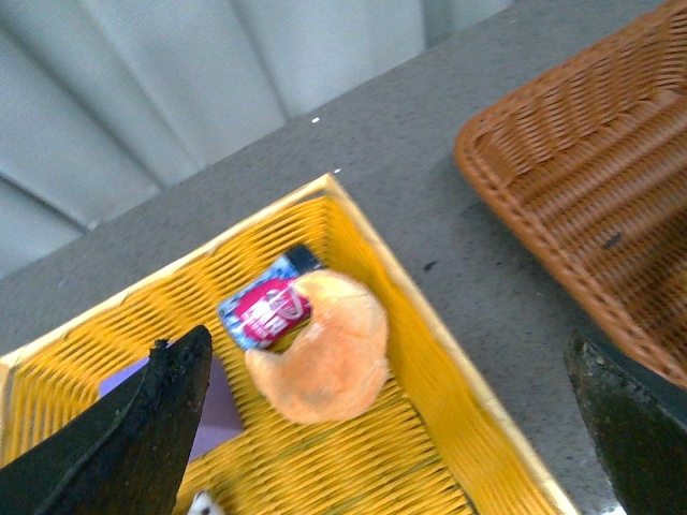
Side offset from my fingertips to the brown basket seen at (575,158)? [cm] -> right 17.1
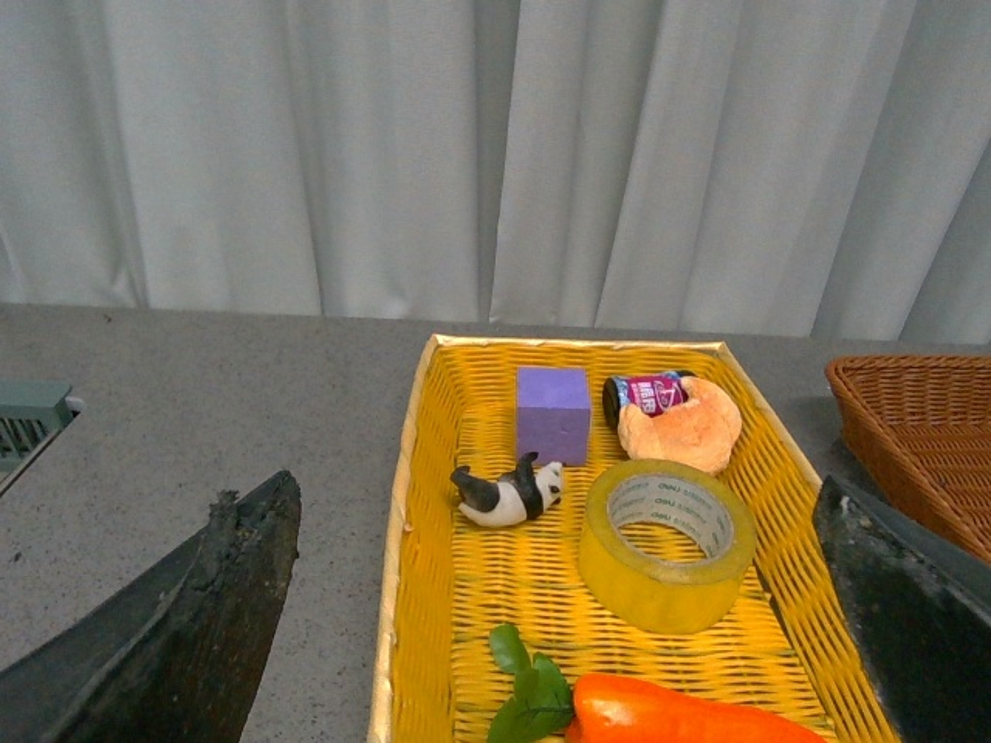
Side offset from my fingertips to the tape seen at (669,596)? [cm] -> right 9.2
